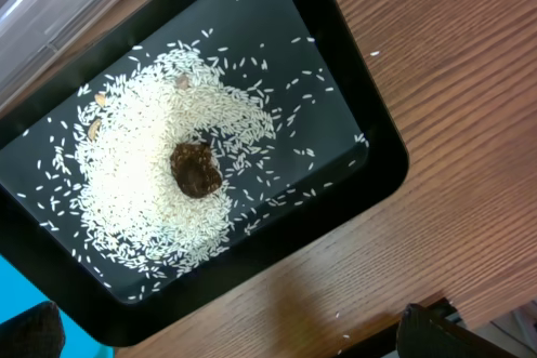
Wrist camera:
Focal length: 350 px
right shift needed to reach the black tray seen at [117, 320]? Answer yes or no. no
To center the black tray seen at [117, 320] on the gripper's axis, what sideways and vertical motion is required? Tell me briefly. Go 3.8 in to the left and 6.0 in down.
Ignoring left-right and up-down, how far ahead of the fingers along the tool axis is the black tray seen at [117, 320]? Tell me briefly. About 6.1 in along the axis.
